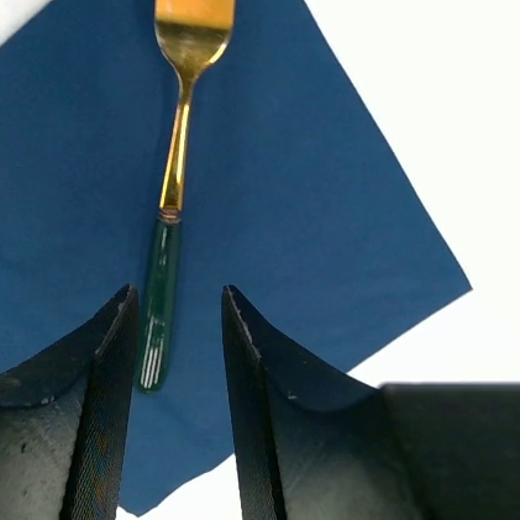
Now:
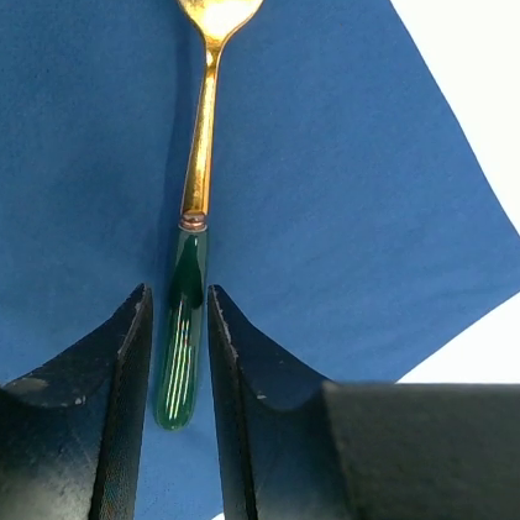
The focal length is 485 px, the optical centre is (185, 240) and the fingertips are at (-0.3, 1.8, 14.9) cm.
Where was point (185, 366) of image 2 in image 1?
[159, 340]
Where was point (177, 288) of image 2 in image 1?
[154, 268]
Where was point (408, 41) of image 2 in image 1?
[348, 84]
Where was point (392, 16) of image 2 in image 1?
[334, 64]
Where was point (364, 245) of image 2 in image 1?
[315, 247]
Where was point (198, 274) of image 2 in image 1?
[172, 258]
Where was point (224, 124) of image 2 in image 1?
[196, 140]
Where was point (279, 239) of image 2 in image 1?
[242, 236]
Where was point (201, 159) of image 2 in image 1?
[177, 166]
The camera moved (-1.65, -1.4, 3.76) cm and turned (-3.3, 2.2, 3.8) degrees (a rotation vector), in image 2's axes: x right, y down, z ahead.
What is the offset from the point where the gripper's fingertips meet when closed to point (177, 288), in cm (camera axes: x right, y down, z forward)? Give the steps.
Same point in image 1: (154, 268)
Lens distortion: small
Corrected for the turn = (154, 268) rotated by (3.3, -2.2, -3.8) degrees = (136, 243)
Shift in y = 243 − 288 = -45 px
Pixels from centre = 243 − 240 = 3 px
Depth = (focal length × move down − pixels from centre × move ahead) ÷ shift = (485 × (-1.4) − 3 × 3.76) ÷ (-45) = (-679 − 11.28) ÷ (-45) = -690.28 ÷ (-45) = 15.3 cm
Right of the camera = (x − centre x) × depth ÷ focal length = (177 − 185) × 15.3 ÷ 485 = -0.3 cm
Down from the camera = (y − centre y) × depth ÷ focal length = (288 − 240) × 15.3 ÷ 485 = 1.5 cm
Offset = (right, down, depth) − fingertips = (-0.3, 1.5, 15.3) − (-0.3, 1.8, 14.9) = (0.0, -0.3, 0.4) cm
Between the fingers? yes
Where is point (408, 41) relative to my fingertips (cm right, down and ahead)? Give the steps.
Same point in image 1: (348, 84)
Lens distortion: small
Corrected for the turn = (348, 84) rotated by (3.3, -2.2, -3.8) degrees = (319, 45)
Shift in x = 319 − 408 = -89 px
Pixels from centre = 319 − 185 = 134 px
Depth = (focal length × move right − pixels from centre × move ahead) ÷ shift = (485 × (-1.65) − 134 × 3.76) ÷ (-89) = (-800.25 − 503.84) ÷ (-89) = -1304.09 ÷ (-89) = 14.7 cm
Right of the camera = (x − centre x) × depth ÷ focal length = (408 − 185) × 14.7 ÷ 485 = 6.8 cm
Down from the camera = (y − centre y) × depth ÷ focal length = (41 − 240) × 14.7 ÷ 485 = -6.0 cm
Offset = (right, down, depth) − fingertips = (6.8, -6.0, 14.7) − (-0.3, 1.8, 14.9) = (7.1, -7.8, -0.2) cm
Between the fingers? no
